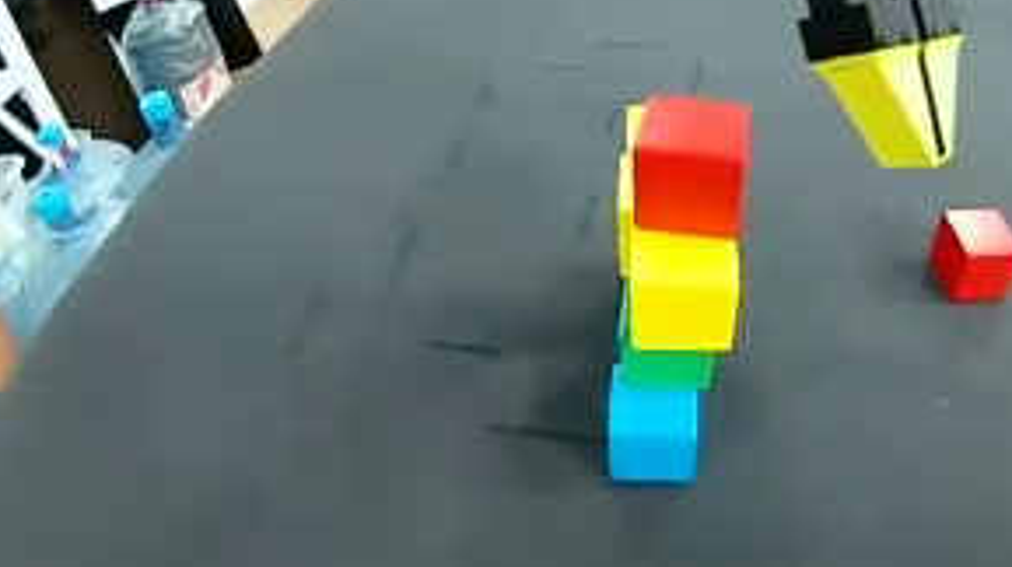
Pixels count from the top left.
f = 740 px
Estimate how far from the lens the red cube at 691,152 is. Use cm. 19 centimeters.
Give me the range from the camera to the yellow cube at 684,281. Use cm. 20 centimeters.
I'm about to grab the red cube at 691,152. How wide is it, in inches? 1 inch.
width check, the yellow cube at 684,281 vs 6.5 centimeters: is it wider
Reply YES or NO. NO.
